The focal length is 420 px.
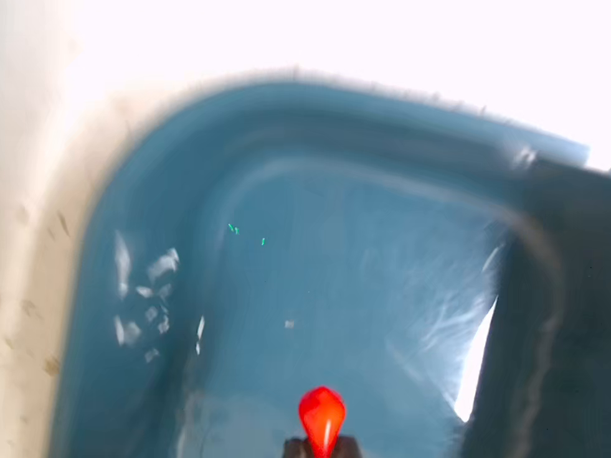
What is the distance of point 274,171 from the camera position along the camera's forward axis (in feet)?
0.510

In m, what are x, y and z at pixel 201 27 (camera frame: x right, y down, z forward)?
(-0.037, -0.068, 0.151)

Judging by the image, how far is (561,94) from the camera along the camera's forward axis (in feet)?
0.495

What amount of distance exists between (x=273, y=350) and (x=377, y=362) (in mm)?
41

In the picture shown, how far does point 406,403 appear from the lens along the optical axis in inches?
6.48

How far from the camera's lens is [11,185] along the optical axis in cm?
16.0

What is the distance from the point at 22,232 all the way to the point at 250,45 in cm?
10.8

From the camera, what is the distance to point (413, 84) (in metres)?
0.152

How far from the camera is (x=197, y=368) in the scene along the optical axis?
166 mm

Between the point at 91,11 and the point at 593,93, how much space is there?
0.186 metres

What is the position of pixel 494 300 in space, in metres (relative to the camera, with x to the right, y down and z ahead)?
(0.073, 0.026, 0.158)

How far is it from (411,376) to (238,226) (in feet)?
0.284

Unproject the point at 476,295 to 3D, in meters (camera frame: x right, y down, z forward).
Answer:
(0.066, 0.024, 0.158)

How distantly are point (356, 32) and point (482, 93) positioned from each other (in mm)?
51

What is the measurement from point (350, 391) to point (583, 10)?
0.160m

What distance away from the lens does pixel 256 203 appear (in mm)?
157

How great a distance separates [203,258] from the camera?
0.160 m

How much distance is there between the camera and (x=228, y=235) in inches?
6.27

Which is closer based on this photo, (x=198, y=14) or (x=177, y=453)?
(x=198, y=14)
